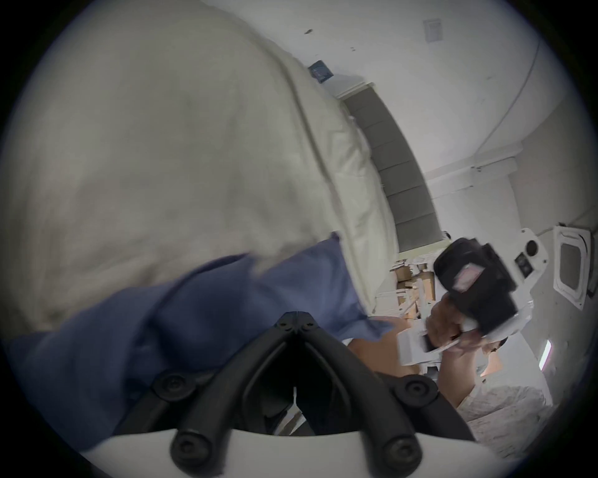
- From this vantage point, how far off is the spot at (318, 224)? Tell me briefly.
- The spot at (318, 224) is at a depth of 269mm.
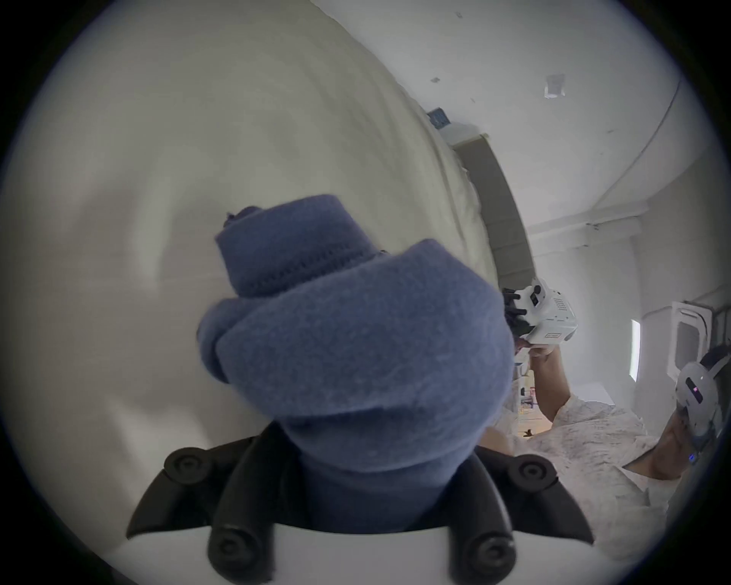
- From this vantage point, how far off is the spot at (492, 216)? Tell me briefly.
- The spot at (492, 216) is at a depth of 1171mm.
